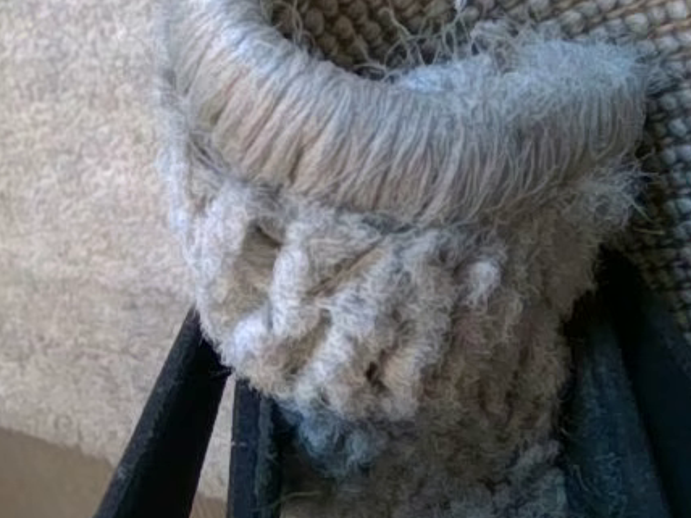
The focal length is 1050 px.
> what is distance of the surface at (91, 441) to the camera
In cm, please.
Approx. 50.7 cm.
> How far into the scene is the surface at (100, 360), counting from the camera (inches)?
Approx. 17.8 in.
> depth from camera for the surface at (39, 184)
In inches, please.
Approx. 15.7 in.
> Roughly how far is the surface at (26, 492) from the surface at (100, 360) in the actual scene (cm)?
Approx. 20.7 cm.
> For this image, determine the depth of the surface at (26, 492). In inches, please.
Approx. 24.2 in.
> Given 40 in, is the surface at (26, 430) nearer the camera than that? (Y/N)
Y.
